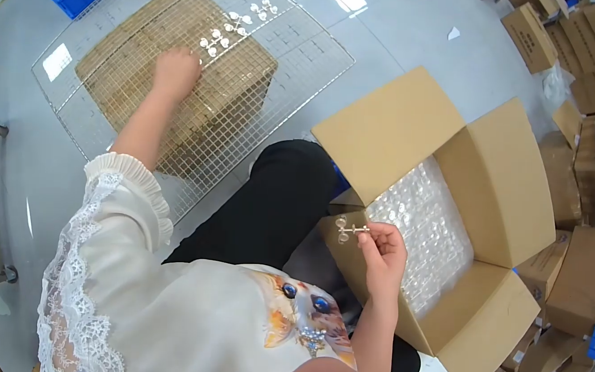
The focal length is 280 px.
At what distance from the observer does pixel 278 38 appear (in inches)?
20.92

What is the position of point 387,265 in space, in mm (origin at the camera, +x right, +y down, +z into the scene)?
(125, 108, 355)

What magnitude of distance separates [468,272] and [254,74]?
2.577 ft

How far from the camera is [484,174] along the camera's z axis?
1.748 feet

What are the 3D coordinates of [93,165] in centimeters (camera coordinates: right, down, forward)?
(-27.3, -3.0, 29.7)

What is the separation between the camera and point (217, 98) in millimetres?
499

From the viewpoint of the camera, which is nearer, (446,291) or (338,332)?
(338,332)

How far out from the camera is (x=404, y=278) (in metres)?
0.65

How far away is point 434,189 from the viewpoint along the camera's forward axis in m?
0.67

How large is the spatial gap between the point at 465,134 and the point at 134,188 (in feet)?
2.12

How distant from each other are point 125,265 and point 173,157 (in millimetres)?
310

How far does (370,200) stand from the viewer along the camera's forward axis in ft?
1.48

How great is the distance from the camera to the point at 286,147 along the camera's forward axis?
0.45 meters

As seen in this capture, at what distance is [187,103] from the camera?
48.6 centimetres

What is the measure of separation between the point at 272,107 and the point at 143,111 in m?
0.25

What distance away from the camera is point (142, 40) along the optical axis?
0.46 metres

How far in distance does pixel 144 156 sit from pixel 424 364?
0.92m

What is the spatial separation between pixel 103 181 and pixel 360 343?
16.74 inches

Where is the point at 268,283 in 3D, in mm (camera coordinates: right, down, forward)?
(-35, 124, 332)
